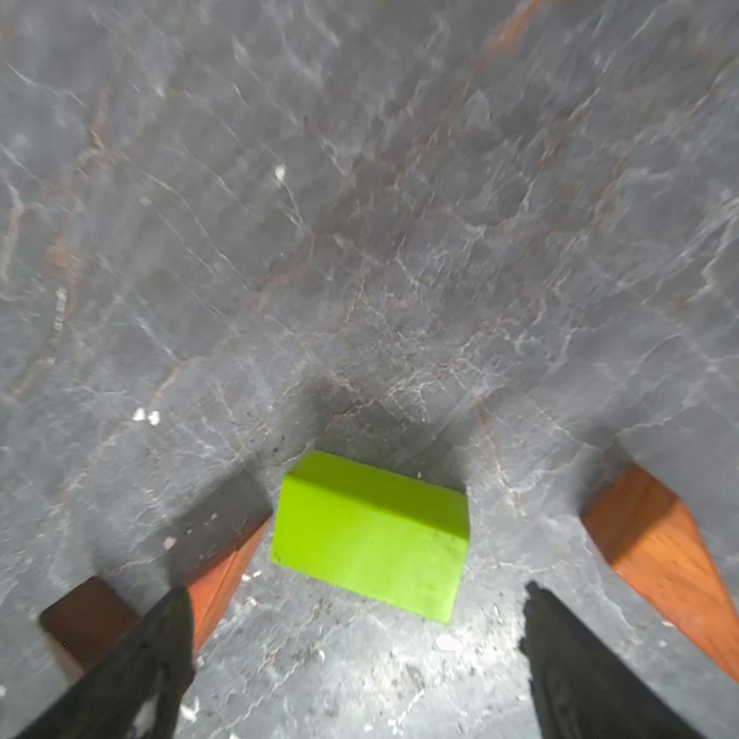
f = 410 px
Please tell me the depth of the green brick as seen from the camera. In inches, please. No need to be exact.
5 in
